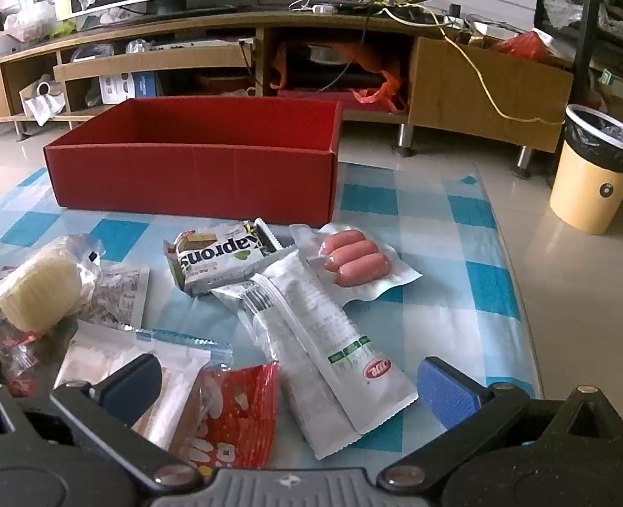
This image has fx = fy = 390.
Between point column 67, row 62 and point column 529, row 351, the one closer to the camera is point column 529, row 351.
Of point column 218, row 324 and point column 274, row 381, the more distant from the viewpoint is point column 218, row 324.
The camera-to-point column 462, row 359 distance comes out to 23.6 cm.
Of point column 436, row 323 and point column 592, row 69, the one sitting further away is point column 592, row 69.
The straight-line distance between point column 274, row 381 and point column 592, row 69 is 128.4 cm.
